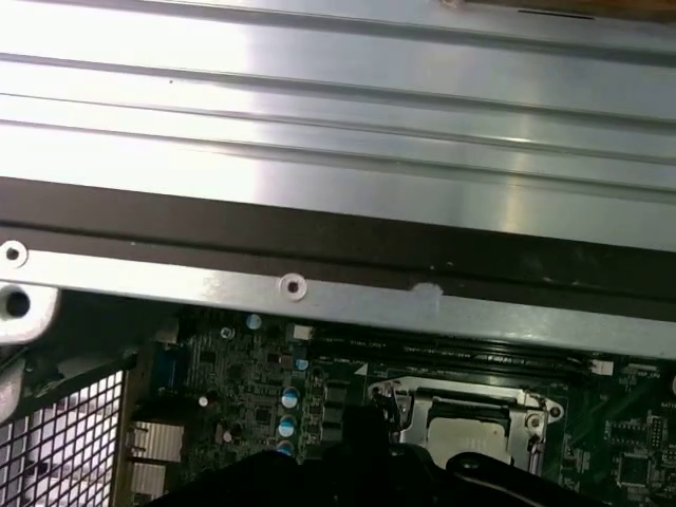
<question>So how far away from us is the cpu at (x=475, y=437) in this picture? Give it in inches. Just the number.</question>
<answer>8.3</answer>
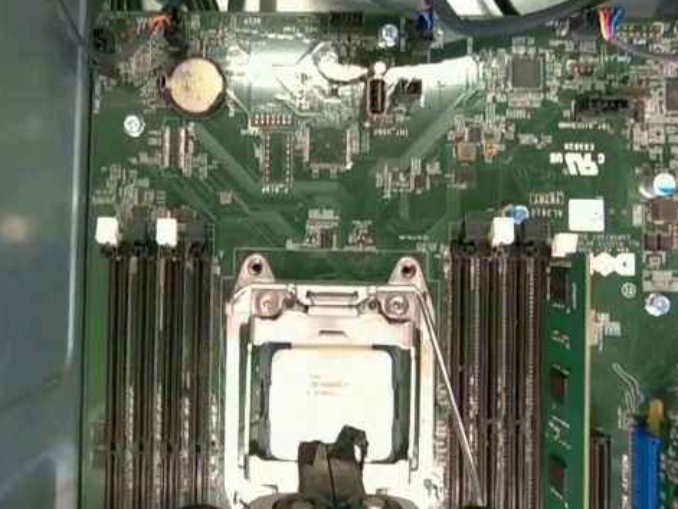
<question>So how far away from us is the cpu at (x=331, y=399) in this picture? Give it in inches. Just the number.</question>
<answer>8.0</answer>
